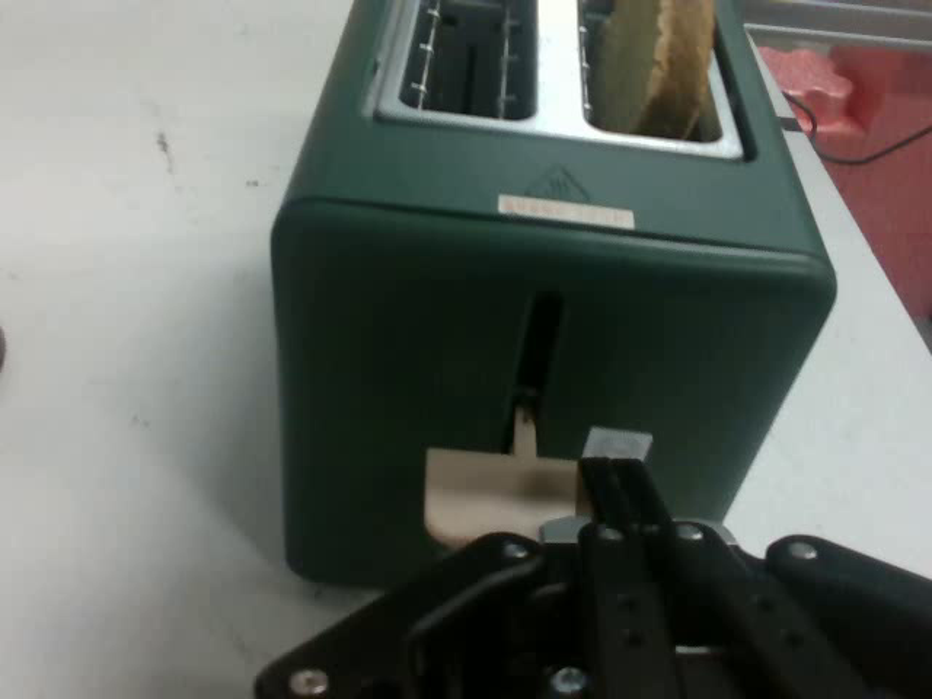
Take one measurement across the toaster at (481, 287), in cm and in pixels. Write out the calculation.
Actual span ≈ 12.3 cm
Endpoints: (275, 297), (832, 272)
Span in pixels = √((832 − 275)² + (297 − 272)²) = 558 px
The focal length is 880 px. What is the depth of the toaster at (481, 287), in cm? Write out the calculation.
Distance = focal length × actual span / span in pixels = 880 × 12.3 / 558 = 19.4 cm
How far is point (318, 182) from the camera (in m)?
0.193
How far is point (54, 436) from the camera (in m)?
0.326
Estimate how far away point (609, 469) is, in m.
0.174
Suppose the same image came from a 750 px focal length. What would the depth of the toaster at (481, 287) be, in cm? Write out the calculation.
Distance = focal length × actual span / span in pixels = 750 × 12.3 / 558 = 16.5 cm
